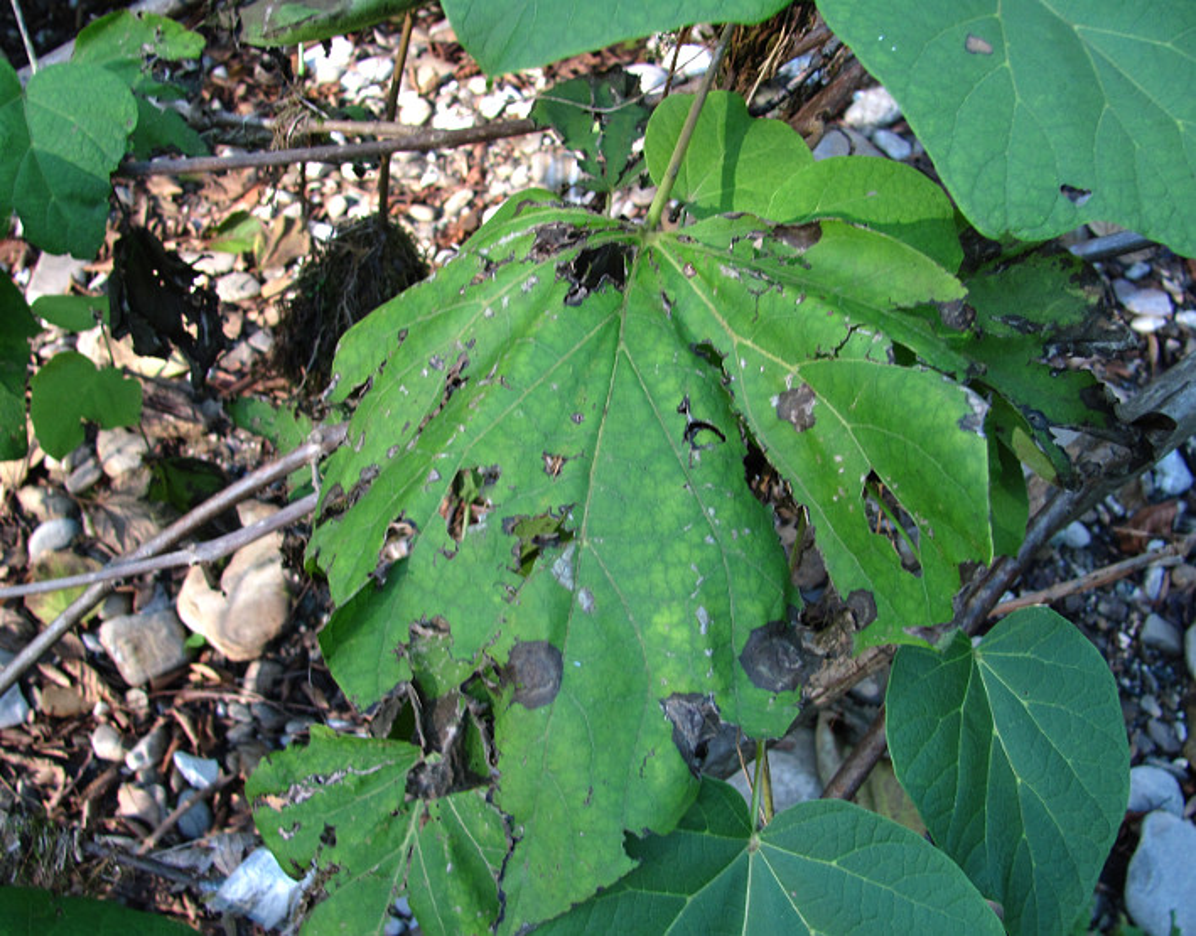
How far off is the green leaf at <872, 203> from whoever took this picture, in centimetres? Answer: 45.0
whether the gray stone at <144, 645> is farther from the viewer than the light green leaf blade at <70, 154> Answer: Yes.
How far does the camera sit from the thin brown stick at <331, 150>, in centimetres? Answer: 52.5
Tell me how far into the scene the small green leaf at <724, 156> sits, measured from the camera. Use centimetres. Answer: 47.5
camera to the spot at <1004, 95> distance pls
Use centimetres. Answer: 35.6
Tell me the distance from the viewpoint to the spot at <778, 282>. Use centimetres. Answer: 41.4
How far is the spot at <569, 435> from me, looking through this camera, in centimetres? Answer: 41.1
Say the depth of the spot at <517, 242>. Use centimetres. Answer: 44.2
